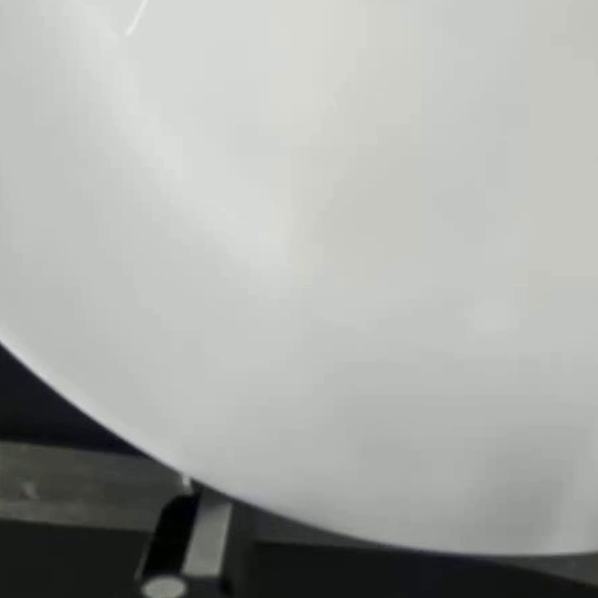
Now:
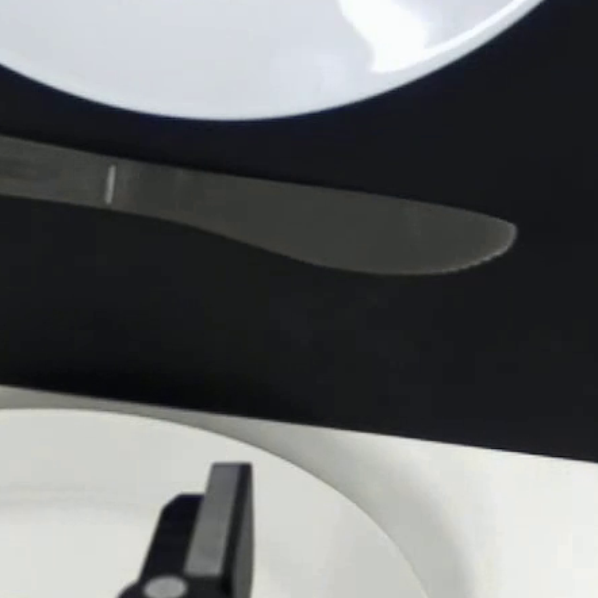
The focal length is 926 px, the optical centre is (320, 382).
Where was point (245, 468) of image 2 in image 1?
out of view
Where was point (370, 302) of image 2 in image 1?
out of view
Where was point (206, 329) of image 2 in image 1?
out of view
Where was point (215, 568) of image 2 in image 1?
on the gripper
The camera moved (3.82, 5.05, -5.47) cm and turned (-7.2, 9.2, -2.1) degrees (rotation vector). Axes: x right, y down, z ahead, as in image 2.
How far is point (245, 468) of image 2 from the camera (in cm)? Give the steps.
Same point in image 1: out of view, so can't triangulate
Depth by eye ≈ 15.2 cm
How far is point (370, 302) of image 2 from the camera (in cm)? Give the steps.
Same point in image 1: out of view, so can't triangulate
Depth by eye ≈ 24.8 cm
